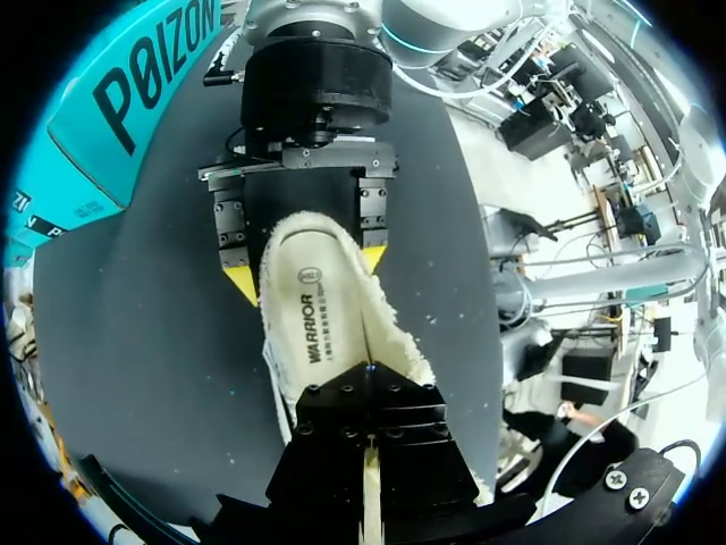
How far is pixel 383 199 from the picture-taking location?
17.0cm

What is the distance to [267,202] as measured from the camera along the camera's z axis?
190 millimetres

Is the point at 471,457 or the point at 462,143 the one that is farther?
the point at 462,143

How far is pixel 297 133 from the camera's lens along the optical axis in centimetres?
9.1

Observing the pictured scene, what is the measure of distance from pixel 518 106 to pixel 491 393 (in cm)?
220.4

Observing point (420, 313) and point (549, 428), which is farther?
point (549, 428)

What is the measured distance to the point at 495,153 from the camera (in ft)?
5.07

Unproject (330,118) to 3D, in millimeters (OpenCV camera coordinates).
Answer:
(-18, -67, 81)

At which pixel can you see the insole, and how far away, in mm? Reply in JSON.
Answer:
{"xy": [317, 318], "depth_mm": 170}

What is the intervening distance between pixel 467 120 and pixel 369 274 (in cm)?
198.7

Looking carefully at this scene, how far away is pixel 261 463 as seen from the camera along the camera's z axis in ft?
0.51

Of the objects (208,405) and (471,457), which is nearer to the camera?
(208,405)

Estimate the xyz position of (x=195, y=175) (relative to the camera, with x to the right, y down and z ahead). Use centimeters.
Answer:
(-17.0, -10.1, 16.6)

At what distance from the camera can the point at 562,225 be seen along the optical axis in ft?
3.34

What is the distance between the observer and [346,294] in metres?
0.17

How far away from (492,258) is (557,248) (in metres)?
1.15

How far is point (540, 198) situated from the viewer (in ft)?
5.73

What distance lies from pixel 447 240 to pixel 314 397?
0.729 feet
